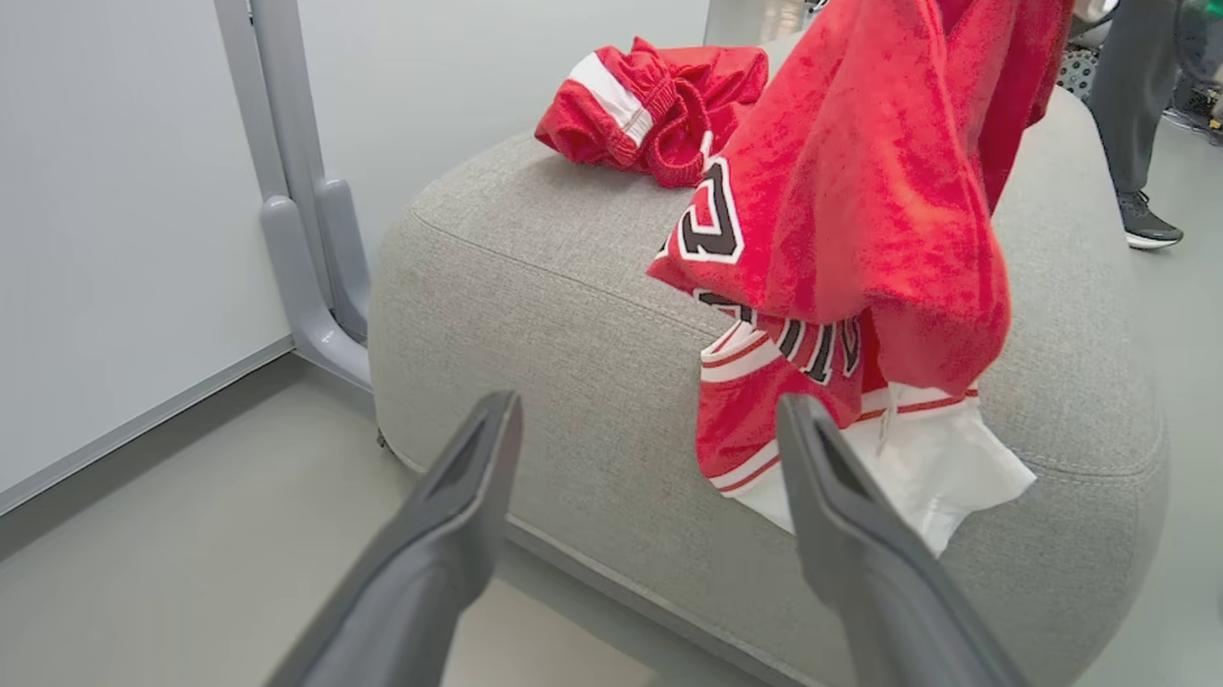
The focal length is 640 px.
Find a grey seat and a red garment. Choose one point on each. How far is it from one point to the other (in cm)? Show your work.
Grey seat: pixel (521, 309), depth ≈ 43.0 cm
Red garment: pixel (638, 106), depth ≈ 43.0 cm
Offset in the image plane ≈ 15.9 cm
Depth offset = 43.0 − 43.0 = 0.0 cm
Total distance = √(offset in the image plane² + depth offset²) = √(15.9² + 0.0²) = 15.9 cm
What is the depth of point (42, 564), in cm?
57.9
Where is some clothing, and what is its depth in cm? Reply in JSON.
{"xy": [830, 240], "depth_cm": 17.5}
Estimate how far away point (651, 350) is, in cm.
39.8
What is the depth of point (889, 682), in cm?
7.1
